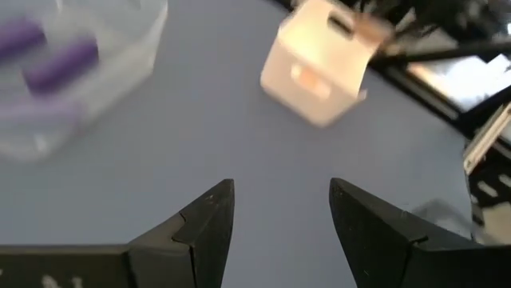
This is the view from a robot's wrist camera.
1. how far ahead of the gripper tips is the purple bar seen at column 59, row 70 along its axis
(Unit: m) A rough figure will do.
Something like 0.16 m.
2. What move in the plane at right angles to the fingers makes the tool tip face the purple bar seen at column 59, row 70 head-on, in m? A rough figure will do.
That's 0.20 m to the left and 0.04 m up.
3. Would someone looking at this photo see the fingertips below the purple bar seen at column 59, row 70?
Yes.
